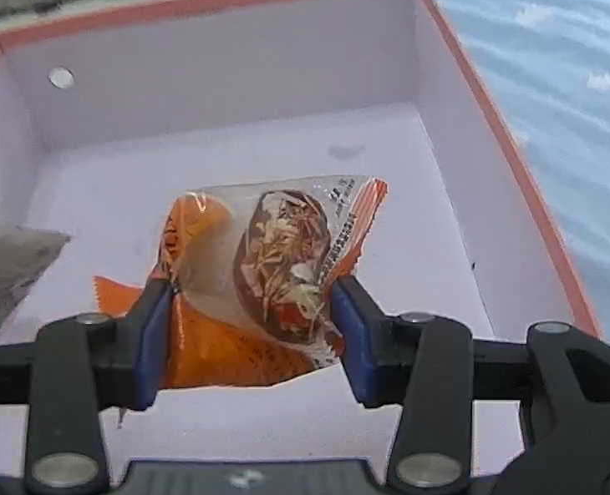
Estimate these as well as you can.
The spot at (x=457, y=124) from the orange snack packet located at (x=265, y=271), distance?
around 24.7 centimeters
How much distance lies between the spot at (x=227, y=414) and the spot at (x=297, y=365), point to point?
around 19.8 centimeters
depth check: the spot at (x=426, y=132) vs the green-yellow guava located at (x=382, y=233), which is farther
not in view
